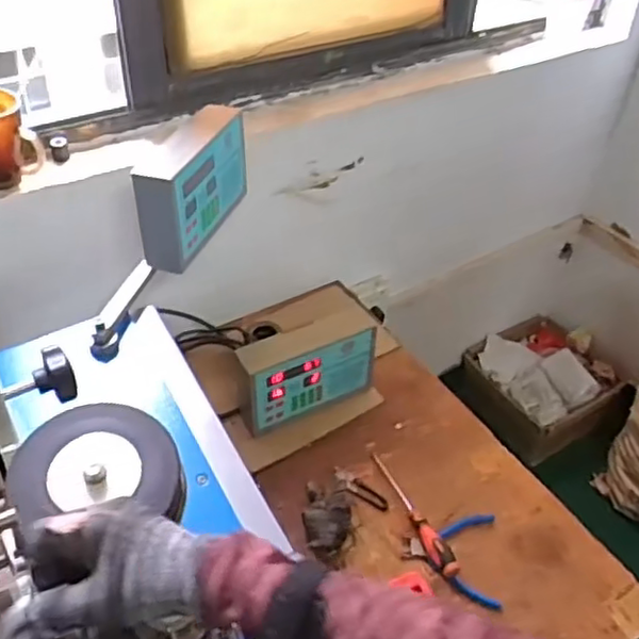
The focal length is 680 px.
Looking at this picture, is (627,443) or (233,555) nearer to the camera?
(233,555)

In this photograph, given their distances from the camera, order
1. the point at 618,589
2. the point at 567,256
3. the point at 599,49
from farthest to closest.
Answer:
1. the point at 567,256
2. the point at 599,49
3. the point at 618,589

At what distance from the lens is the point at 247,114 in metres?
1.123

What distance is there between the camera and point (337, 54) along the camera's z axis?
1.170 m

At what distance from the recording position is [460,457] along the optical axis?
1.077 m

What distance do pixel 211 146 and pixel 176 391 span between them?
336 mm

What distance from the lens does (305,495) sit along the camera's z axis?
1.029m

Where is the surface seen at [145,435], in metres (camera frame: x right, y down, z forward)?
(-0.145, 0.096, 0.576)

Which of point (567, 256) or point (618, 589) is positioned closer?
point (618, 589)

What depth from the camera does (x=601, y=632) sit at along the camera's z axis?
3.019 feet

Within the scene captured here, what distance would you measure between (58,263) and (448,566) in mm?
697

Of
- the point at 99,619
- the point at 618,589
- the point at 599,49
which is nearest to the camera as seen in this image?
the point at 99,619

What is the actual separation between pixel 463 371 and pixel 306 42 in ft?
3.492

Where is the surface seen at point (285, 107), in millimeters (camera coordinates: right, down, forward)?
(-57, -360, 1133)

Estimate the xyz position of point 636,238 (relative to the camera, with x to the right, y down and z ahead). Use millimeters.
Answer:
(790, -205, 1712)

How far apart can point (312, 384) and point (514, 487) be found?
1.125 feet

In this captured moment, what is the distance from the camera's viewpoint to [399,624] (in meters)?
0.401

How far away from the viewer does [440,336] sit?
1993mm

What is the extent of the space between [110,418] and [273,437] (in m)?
0.540

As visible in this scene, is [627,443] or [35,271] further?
[627,443]

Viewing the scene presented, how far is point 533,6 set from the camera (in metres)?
1.605

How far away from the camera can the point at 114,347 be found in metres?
0.892

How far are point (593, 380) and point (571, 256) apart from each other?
334 millimetres
